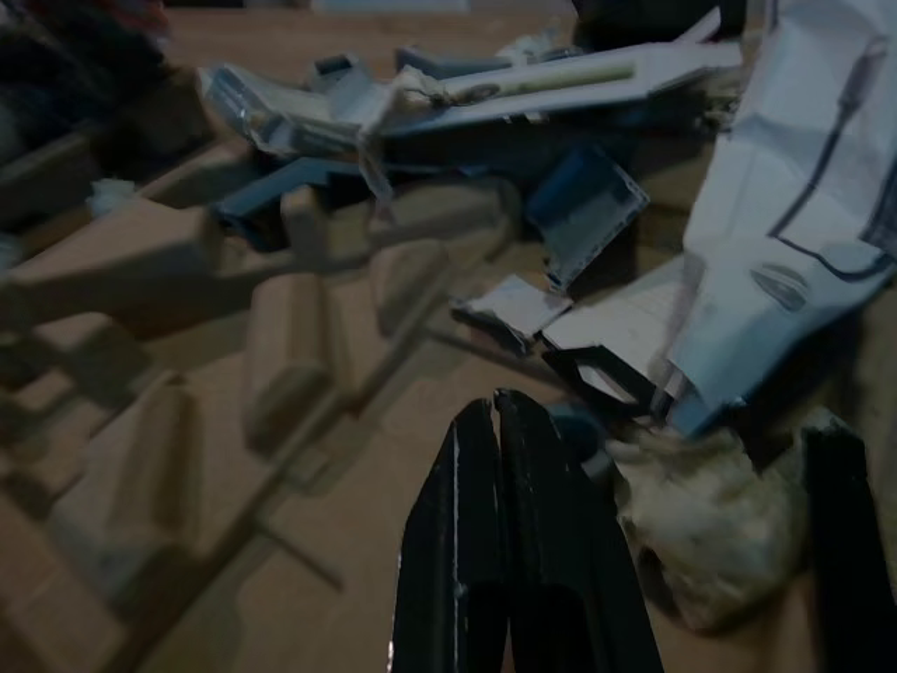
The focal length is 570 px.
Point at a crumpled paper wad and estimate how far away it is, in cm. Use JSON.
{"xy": [687, 519], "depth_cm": 12.4}
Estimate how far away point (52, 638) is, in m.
0.16
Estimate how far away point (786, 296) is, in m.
0.14
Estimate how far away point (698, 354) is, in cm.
12.2
